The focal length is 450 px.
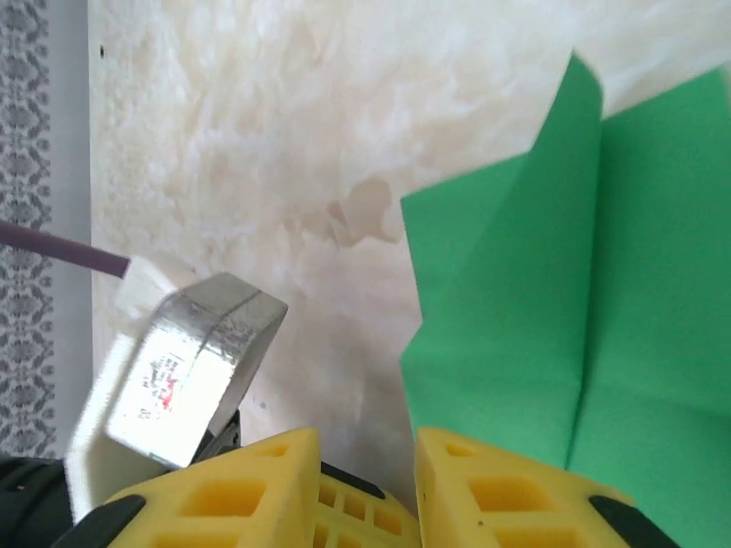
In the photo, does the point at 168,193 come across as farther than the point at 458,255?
Yes

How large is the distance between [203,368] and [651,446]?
0.108 m

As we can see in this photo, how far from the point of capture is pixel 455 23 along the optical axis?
0.482 ft

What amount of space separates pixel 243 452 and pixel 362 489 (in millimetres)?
94

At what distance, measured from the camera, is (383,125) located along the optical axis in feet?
0.565

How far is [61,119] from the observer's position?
22.26 inches

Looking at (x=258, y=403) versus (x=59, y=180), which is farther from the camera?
(x=59, y=180)

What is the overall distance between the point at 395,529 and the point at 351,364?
0.065m

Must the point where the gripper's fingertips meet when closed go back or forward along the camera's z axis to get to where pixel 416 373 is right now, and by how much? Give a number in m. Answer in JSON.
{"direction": "forward", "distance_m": 0.060}

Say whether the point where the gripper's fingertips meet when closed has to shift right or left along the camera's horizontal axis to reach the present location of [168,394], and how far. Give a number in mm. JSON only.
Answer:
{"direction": "left", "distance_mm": 45}

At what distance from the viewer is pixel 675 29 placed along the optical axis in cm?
10.3

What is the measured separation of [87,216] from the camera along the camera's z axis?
57.1 centimetres

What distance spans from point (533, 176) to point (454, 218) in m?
0.033

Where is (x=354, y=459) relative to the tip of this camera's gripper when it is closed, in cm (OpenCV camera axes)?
(-0.5, 4.1, 9.6)

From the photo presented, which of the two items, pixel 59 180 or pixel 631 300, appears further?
pixel 59 180

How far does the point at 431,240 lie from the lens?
156mm

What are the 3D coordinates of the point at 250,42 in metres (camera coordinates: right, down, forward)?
(-0.064, -0.131, 0.247)

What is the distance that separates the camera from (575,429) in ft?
0.399

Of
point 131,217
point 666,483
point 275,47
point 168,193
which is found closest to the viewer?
point 666,483

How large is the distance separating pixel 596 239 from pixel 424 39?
0.305ft

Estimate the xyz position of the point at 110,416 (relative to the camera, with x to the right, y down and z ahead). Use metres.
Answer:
(-0.059, 0.032, 0.103)

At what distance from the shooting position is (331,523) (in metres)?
0.136

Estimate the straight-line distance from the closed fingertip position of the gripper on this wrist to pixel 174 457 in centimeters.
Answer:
4.7

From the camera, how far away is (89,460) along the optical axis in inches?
4.07

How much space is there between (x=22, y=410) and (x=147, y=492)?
65.6 cm

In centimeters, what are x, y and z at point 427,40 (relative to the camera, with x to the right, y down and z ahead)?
(2.1, -8.3, 15.5)

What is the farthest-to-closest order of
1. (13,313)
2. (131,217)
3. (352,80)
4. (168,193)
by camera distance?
(13,313) → (131,217) → (168,193) → (352,80)
